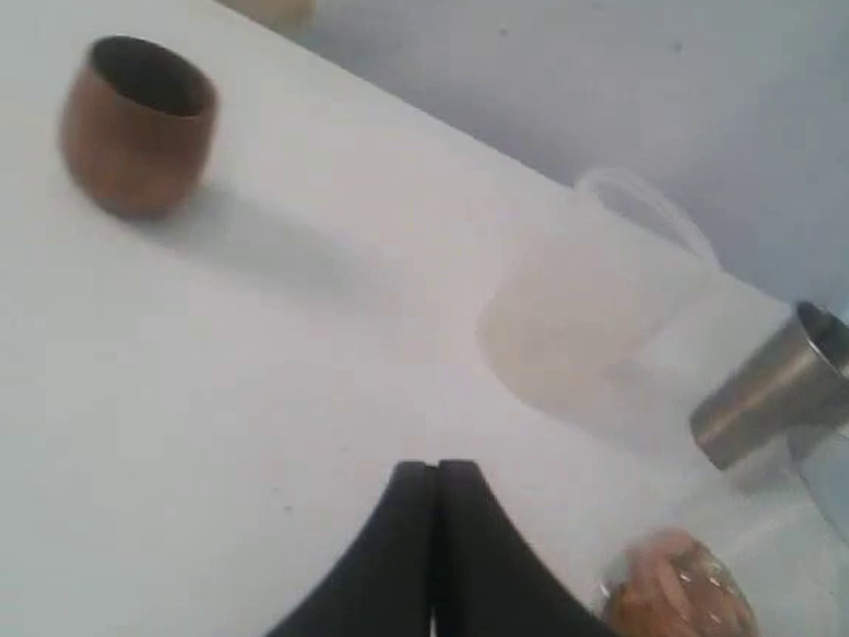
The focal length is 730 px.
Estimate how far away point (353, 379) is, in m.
0.415
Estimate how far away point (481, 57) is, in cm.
70.0
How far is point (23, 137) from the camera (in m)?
0.409
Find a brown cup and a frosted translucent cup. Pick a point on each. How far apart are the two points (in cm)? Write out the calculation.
Brown cup: pixel (137, 125), depth ≈ 36.0 cm
Frosted translucent cup: pixel (575, 318), depth ≈ 44.5 cm
Gap across the image ≈ 25.1 cm
Depth gap = 44.5 - 36.0 = 8.5 cm
Distance = √(gap across the image² + depth gap²) = √(25.1² + 8.5²) = 26.5 cm
